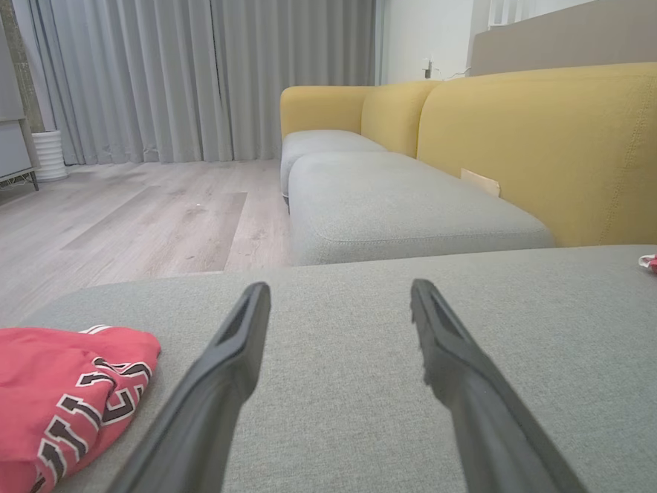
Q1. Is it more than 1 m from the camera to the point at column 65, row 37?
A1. yes

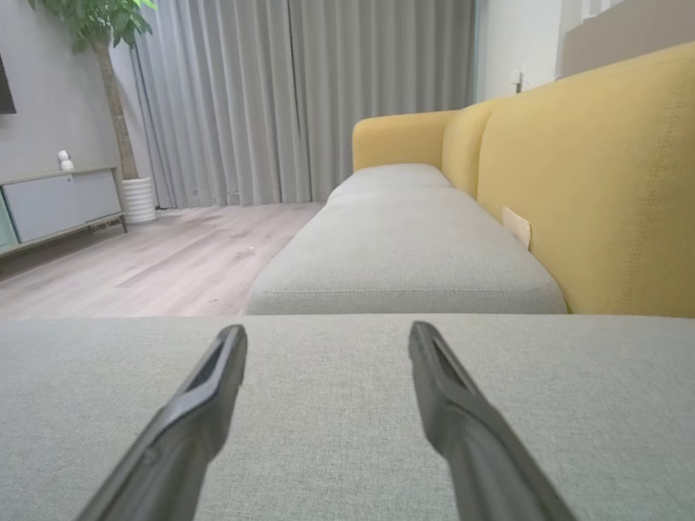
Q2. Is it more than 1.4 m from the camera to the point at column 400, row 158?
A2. yes

